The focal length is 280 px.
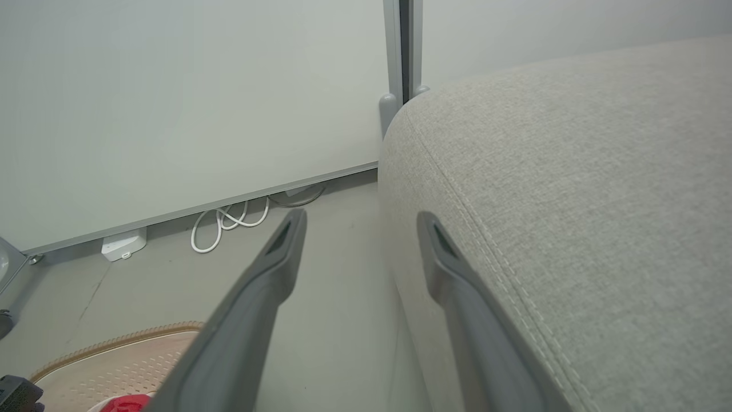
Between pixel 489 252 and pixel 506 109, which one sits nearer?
pixel 489 252

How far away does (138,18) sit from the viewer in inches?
16.22

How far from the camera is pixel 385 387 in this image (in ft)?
1.34

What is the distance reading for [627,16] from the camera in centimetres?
58.1

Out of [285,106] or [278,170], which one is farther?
[278,170]

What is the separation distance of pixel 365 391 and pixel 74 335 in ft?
1.96

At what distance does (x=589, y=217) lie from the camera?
150 millimetres

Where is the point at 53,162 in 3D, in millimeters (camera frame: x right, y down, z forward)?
(-603, -82, 512)

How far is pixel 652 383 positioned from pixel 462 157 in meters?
0.17

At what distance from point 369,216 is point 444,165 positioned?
45.0cm

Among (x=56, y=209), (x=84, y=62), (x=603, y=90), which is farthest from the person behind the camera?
(x=56, y=209)

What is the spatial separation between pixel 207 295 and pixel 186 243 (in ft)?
0.62

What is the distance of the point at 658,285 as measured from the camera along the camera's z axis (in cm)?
11.8

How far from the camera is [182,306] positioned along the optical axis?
552 millimetres

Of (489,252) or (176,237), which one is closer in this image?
(489,252)

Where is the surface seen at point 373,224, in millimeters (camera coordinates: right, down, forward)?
(23, 46, 650)

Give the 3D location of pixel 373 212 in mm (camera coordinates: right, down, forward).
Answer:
(24, 19, 680)

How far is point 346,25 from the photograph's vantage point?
489mm

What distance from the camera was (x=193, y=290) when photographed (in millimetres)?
578

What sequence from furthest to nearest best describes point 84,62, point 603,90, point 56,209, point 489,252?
1. point 56,209
2. point 84,62
3. point 603,90
4. point 489,252

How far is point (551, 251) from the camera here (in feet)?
0.48

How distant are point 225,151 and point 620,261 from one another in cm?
63.3

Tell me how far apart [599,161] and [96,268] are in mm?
958
